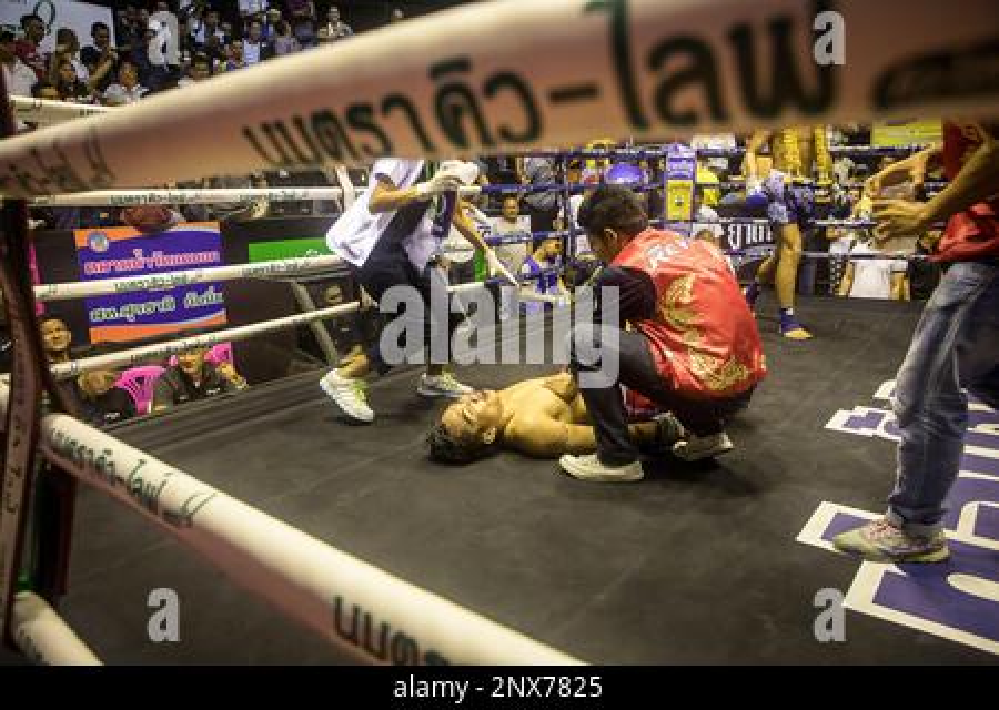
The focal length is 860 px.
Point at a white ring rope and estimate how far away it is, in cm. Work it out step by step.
Location: (209, 196)
Edges: (32, 200), (480, 191)
Size in the image = sqrt((480 - 32)^2 + (200 - 191)^2) = 448 px
Real size: about 178.3 cm
Distance from the camera = focal length * real size / size in the image = 860 * 178.3 / 448 = 342.3 cm
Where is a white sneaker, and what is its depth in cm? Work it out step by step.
Location: (600, 469)
Edges: (560, 464), (642, 475)
Size in the image = sqrt((642 - 560)^2 + (475 - 464)^2) = 83 px
Real size: about 28.3 cm
Distance from the camera = focal length * real size / size in the image = 860 * 28.3 / 83 = 293.2 cm
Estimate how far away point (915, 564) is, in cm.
240.0
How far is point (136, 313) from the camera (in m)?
5.073
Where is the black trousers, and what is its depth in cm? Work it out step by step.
Location: (638, 380)
Edges: (569, 351), (715, 433)
Size in the image = sqrt((715 - 569)^2 + (433 - 351)^2) = 167 px
Real size: about 58.4 cm
Distance from the camera = focal length * real size / size in the image = 860 * 58.4 / 167 = 300.7 cm
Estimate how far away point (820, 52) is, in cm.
103.6
